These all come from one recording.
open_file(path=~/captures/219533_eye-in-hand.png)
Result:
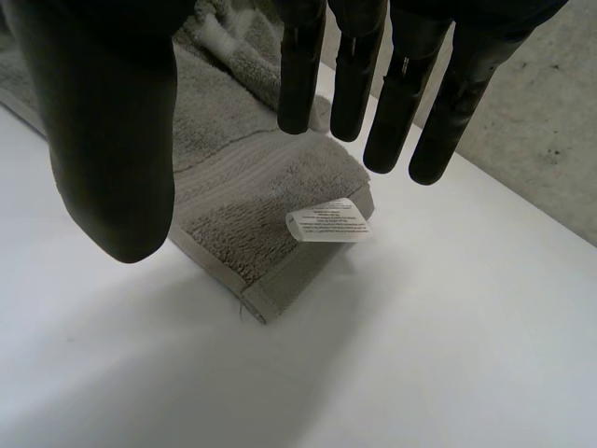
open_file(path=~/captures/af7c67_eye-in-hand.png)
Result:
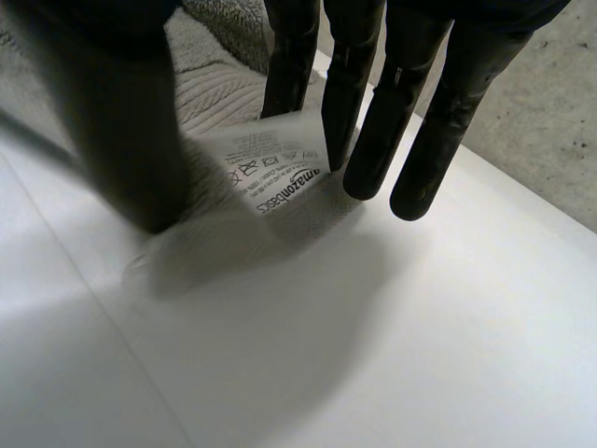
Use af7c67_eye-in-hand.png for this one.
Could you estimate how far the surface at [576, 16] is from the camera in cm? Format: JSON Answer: {"value_cm": 43.4}
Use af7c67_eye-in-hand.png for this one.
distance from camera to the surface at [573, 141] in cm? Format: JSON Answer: {"value_cm": 45.7}
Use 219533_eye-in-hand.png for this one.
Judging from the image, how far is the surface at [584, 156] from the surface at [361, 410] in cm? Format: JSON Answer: {"value_cm": 54.1}
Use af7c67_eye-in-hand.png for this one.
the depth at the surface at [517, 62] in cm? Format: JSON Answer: {"value_cm": 47.7}
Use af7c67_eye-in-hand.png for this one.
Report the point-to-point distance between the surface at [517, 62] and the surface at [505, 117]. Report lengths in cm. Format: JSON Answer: {"value_cm": 7.0}
